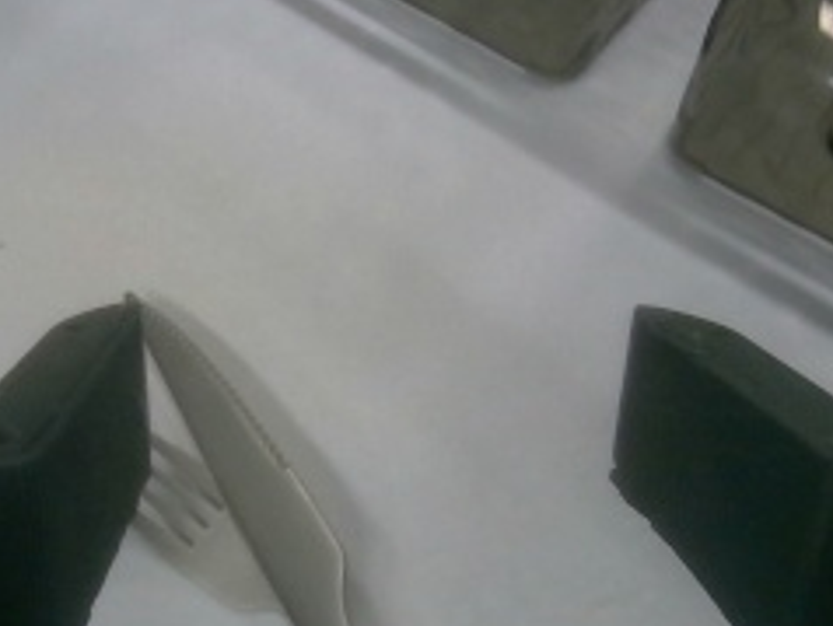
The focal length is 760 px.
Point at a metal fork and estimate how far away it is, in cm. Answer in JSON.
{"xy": [229, 519], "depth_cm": 19.2}
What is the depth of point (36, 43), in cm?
27.9
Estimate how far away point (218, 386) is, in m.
0.201
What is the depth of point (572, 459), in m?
0.188
